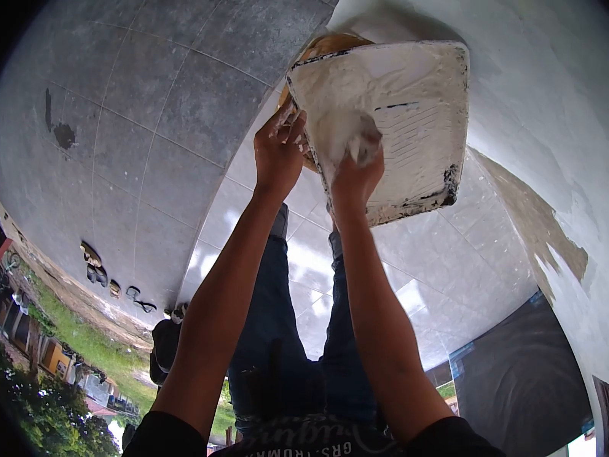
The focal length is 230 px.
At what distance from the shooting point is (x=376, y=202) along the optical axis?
0.464 meters

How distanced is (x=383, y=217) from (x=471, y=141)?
21.76 inches

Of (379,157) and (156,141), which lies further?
(156,141)

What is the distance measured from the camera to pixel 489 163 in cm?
62.5

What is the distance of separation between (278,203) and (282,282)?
307mm

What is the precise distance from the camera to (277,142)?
28.1 centimetres

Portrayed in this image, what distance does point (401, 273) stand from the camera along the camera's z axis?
126.4cm

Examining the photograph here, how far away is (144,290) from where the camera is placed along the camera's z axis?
4.847 ft

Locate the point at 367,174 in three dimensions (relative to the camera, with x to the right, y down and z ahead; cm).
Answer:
(8.3, -7.3, 29.9)

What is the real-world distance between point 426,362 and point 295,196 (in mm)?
2608

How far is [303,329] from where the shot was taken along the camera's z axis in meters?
1.638

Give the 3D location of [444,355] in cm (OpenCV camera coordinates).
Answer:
(174.9, 162.7, 225.7)

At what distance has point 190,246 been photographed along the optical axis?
1208 millimetres

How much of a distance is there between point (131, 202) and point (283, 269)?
3.439 feet

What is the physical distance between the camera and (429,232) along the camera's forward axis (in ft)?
3.548

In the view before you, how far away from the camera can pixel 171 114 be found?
0.779 m

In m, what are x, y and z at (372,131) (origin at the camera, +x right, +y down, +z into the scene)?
(0.098, -0.145, 0.315)

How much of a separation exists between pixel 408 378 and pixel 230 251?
0.297m

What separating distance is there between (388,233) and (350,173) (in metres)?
0.868

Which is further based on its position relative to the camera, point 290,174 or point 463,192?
point 463,192

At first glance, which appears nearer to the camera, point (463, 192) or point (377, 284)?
point (377, 284)
